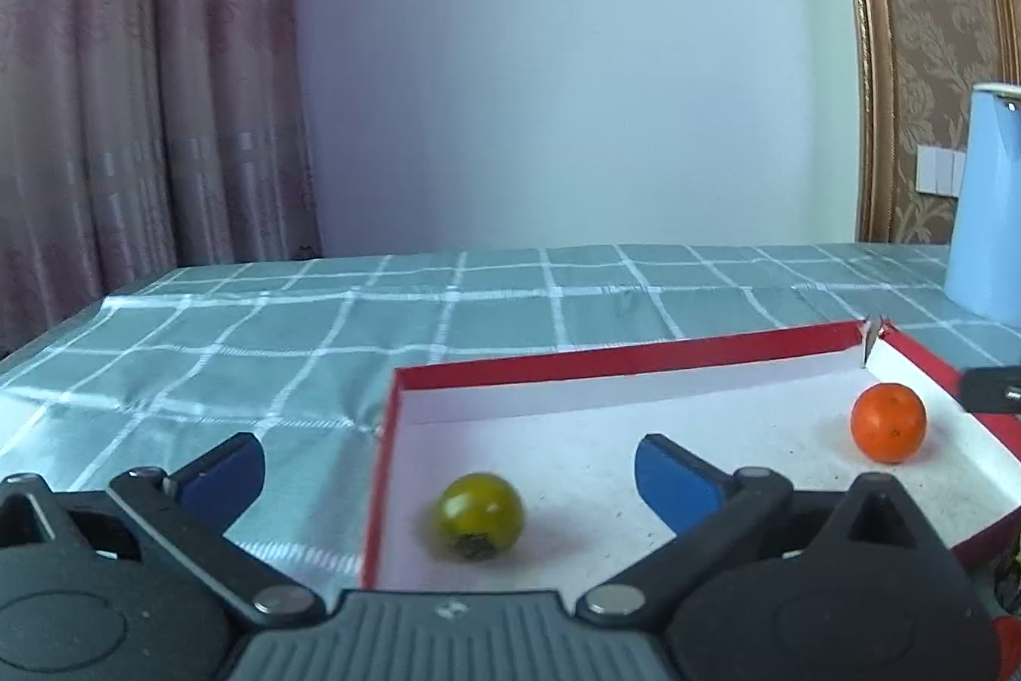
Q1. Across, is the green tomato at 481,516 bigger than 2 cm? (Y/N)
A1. Y

